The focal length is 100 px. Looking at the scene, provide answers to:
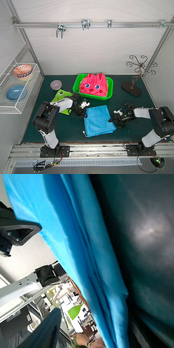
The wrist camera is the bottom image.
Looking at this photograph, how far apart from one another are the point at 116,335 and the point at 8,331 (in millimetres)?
1245

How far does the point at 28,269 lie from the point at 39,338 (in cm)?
79.8

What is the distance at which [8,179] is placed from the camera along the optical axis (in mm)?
151

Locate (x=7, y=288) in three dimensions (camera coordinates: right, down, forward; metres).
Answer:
(-0.311, 0.099, 0.392)

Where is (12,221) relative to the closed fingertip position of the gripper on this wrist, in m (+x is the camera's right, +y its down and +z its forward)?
(-0.151, -0.123, 0.102)

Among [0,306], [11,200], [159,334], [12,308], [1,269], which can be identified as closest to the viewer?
[159,334]

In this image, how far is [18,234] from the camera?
0.23m

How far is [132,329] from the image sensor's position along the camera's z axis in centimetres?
7.6

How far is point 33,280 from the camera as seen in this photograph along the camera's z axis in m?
0.42

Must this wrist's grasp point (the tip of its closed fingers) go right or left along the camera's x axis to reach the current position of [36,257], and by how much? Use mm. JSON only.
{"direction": "left", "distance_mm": 377}

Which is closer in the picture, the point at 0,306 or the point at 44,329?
the point at 44,329

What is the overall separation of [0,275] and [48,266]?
431 mm

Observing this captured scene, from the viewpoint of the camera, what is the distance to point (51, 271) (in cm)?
46.4

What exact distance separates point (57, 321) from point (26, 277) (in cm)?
40.2

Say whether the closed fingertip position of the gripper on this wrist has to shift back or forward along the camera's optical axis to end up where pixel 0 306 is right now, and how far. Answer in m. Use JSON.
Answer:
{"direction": "forward", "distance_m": 0.295}

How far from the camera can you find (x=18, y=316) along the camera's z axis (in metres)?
0.95

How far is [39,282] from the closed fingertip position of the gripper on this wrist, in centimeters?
39.3

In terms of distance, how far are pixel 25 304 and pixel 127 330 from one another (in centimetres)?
97.9

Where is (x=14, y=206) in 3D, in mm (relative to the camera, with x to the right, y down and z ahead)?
(-133, -94, 181)

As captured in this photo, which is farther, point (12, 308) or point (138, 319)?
point (12, 308)

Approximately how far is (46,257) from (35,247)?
110 millimetres

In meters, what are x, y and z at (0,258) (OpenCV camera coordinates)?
(-0.542, -0.016, 0.629)

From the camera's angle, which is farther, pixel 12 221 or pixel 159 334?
pixel 12 221

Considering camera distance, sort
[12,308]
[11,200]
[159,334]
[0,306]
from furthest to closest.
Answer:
[12,308], [0,306], [11,200], [159,334]

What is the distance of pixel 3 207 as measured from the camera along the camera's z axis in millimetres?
200

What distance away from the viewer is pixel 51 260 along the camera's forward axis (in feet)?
2.64

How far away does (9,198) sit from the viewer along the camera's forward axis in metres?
0.18
